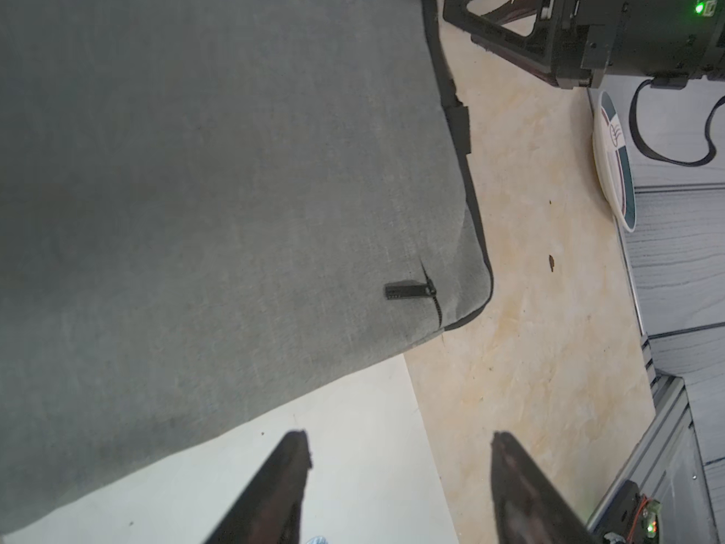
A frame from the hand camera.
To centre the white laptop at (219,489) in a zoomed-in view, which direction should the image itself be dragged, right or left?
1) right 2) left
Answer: 1)
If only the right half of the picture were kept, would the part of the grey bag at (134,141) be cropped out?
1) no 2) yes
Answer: 2)
